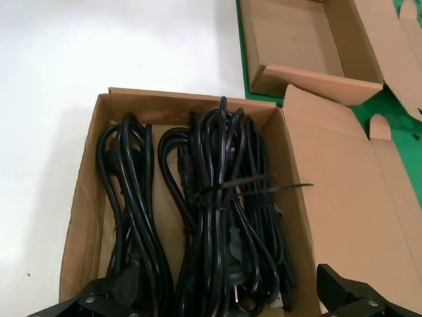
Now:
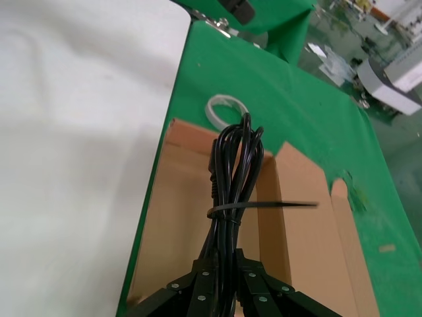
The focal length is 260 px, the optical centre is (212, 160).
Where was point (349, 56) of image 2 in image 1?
out of view
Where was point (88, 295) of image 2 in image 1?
[222, 85]
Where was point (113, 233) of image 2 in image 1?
[225, 49]
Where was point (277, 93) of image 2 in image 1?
out of view
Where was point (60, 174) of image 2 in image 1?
[171, 13]
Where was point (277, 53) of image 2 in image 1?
out of view
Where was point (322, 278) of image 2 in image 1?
[401, 70]
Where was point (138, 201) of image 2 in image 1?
[234, 28]
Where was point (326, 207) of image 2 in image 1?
[396, 25]
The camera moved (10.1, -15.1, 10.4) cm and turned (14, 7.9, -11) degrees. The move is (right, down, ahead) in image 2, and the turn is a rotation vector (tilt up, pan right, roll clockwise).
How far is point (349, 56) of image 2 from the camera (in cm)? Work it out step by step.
Same point in image 1: out of view, so can't triangulate
Estimated depth ≈ 332.5 cm
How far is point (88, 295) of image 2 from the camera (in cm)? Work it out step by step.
Same point in image 1: (222, 85)
Lens distortion: small
With the camera's turn undone = (222, 85) rotated by (-14, -7.9, 11) degrees = (194, 150)
Shift in y = 150 - 295 = -145 px
Pixels from centre = 150 - 160 = -10 px
Depth = (focal length · move down - pixels from centre · move ahead) / shift = (260 · (-15.1) - (-10) · 10.4) / (-145) = (-3926 - (-104)) / (-145) = -3822 / (-145) = 26.4 cm
